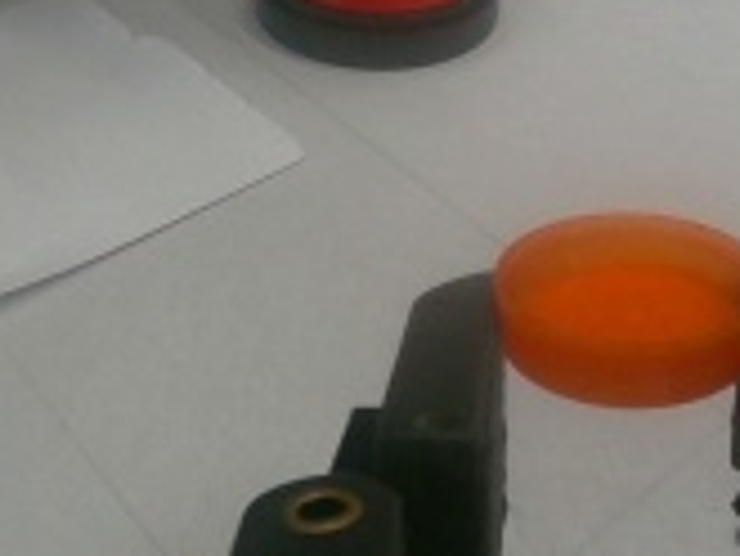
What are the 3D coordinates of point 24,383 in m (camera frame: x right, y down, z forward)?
(-0.060, 0.019, 0.186)

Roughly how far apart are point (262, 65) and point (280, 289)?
8.3 cm

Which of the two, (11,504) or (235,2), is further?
(235,2)

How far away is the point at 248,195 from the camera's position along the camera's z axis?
0.731 feet

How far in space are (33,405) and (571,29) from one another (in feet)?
0.57

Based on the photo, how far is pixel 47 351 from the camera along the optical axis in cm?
19.2

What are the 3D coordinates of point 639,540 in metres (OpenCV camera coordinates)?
(0.045, 0.044, 0.156)

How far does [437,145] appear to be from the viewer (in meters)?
0.23

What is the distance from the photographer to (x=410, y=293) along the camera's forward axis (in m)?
0.20

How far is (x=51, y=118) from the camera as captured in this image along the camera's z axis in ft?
0.80

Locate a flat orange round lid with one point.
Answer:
(630, 307)

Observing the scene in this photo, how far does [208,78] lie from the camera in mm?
256

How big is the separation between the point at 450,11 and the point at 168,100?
75 millimetres

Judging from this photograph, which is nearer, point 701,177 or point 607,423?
point 607,423

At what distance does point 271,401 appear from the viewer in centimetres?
18.1

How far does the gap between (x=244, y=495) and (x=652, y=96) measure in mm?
151

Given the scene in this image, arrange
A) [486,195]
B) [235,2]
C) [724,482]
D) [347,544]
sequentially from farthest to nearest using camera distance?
[235,2] > [486,195] > [724,482] > [347,544]

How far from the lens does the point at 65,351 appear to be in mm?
191
